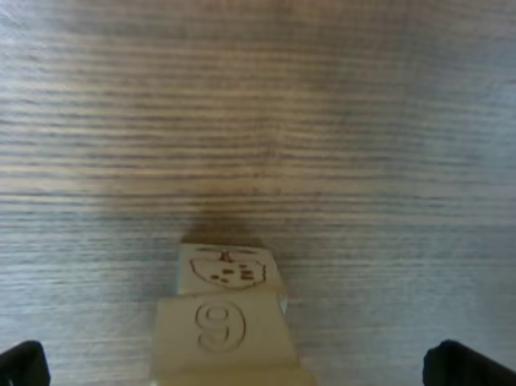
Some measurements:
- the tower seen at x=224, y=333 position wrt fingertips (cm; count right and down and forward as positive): [-0.3, -1.0, -0.1]
